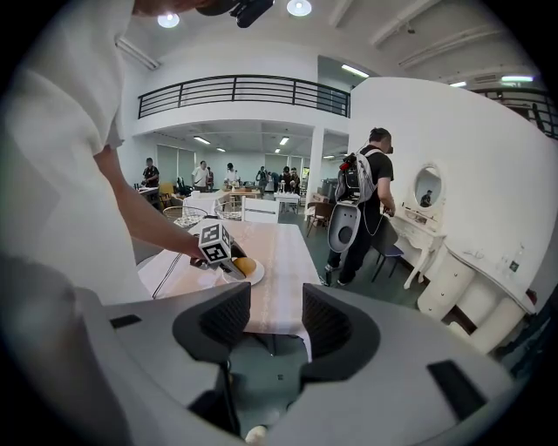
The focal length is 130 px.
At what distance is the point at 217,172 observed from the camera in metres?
4.558

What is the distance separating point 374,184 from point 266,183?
421.7cm

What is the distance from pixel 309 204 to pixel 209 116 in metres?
2.887

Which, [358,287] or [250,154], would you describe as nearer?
[358,287]

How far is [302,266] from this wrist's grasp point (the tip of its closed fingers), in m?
0.434

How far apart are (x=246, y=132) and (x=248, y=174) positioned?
155.2 cm

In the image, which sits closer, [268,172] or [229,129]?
[229,129]

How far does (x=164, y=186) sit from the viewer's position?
3.636m

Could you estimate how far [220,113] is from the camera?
226.5cm

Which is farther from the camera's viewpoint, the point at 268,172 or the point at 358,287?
the point at 268,172

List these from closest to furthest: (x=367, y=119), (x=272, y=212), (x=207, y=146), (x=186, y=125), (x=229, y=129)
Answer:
1. (x=272, y=212)
2. (x=367, y=119)
3. (x=186, y=125)
4. (x=229, y=129)
5. (x=207, y=146)

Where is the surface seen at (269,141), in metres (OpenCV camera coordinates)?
(-0.320, -2.831, 4.259)

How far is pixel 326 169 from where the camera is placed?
5215 mm

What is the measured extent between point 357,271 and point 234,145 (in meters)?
5.100

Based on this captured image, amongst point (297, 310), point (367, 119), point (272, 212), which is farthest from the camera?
point (367, 119)

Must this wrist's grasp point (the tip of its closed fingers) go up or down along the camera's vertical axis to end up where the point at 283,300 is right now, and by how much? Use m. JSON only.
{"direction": "down", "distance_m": 0.179}

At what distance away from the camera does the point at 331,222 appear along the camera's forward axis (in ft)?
3.867

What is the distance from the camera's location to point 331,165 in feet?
16.964

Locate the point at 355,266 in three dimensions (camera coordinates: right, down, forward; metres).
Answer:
(0.748, 0.441, 1.149)

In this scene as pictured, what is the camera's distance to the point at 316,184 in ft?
10.229

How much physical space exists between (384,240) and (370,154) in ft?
2.751

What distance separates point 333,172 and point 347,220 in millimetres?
4964

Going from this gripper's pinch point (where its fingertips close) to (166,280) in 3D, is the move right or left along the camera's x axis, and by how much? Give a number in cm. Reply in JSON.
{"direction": "left", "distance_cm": 37.4}

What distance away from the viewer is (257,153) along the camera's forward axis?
14.678ft

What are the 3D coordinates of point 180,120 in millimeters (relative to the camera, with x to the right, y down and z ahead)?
(-2248, -2312, 2160)

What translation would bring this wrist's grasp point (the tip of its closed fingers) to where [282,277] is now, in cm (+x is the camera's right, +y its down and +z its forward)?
(1.8, 14.6, 33.7)

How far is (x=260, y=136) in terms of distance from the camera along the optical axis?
3.764 meters
